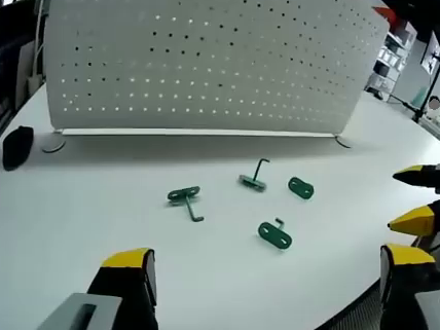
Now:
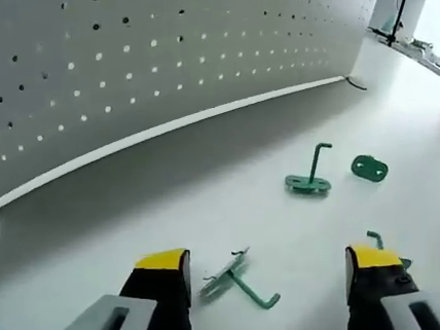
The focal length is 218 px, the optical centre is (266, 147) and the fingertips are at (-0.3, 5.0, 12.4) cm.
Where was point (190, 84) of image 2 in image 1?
[207, 111]
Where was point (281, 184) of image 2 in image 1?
[237, 178]
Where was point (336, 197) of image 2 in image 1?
[269, 196]
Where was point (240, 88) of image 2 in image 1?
[240, 122]
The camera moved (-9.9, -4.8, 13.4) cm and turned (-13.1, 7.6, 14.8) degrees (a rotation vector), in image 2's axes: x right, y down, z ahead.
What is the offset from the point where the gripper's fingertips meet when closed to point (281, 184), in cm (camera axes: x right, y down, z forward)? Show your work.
Same point in image 1: (237, 178)
Lens distortion: small
Corrected for the turn = (237, 178) rotated by (13.1, -7.6, -14.8) degrees = (210, 139)
Disparity in x = 210 - 281 = -71 px
Pixels from centre = 210 - 266 = -56 px
Depth = (focal length · move right - pixels from centre · move ahead) / disparity = (218 · (-9.9) - (-56) · 13.4) / (-71) = (-2158.2 - (-750.4)) / (-71) = -1407.8 / (-71) = 19.8 cm
Right of the camera = (x - centre x) · depth / focal length = (281 - 266) · 19.8 / 218 = 1.4 cm
Down from the camera = (y - centre y) · depth / focal length = (184 - 147) · 19.8 / 218 = 3.4 cm
Offset = (right, down, depth) - fingertips = (1.4, 3.4, 19.8) - (-0.3, 5.0, 12.4) = (1.7, -1.6, 7.4) cm
Between the fingers? no
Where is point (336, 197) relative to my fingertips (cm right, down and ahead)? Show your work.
Same point in image 1: (269, 196)
Lens distortion: small
Corrected for the turn = (269, 196) rotated by (13.1, -7.6, -14.8) degrees = (246, 147)
Disparity in x = 246 - 336 = -90 px
Pixels from centre = 246 - 266 = -20 px
Depth = (focal length · move right - pixels from centre · move ahead) / disparity = (218 · (-9.9) - (-20) · 13.4) / (-90) = (-2158.2 - (-268)) / (-90) = -1890.2 / (-90) = 21.0 cm
Right of the camera ≈ 7.1 cm
Down from the camera ≈ 5.1 cm
Offset = (right, down, depth) - fingertips = (7.1, 5.1, 21.0) - (-0.3, 5.0, 12.4) = (7.4, 0.1, 8.6) cm
Between the fingers? no
